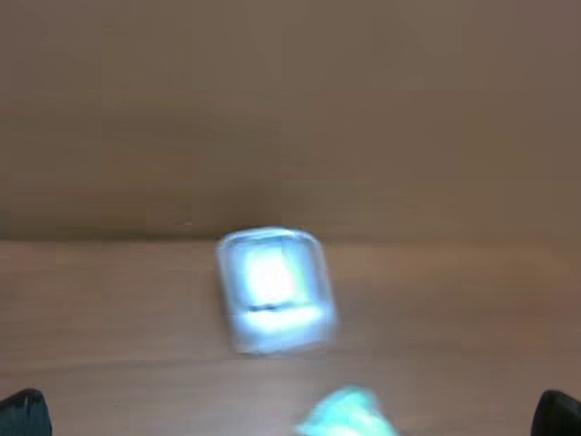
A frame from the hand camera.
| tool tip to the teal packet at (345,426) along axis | 30 centimeters. |
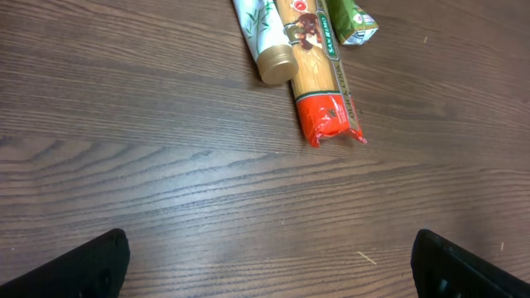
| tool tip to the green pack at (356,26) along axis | 36 centimeters. |
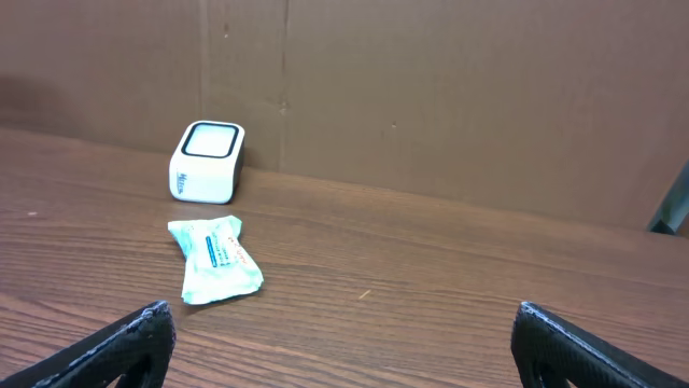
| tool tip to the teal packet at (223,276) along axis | 20 centimeters. |
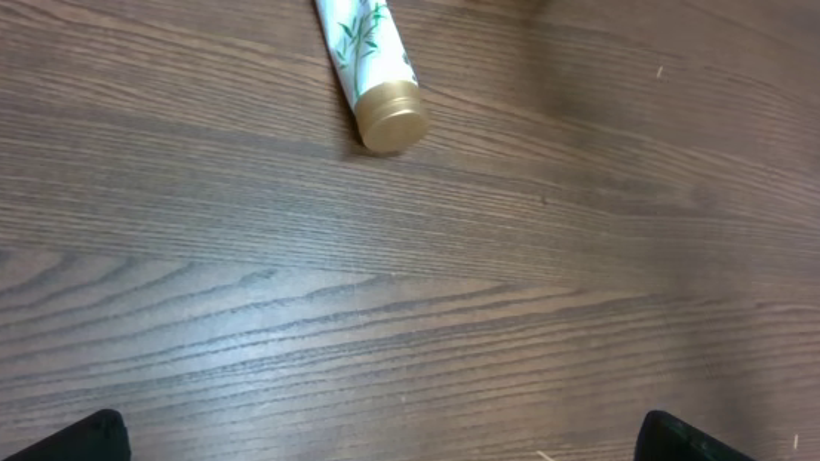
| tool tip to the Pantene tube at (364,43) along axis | 30 centimeters. |
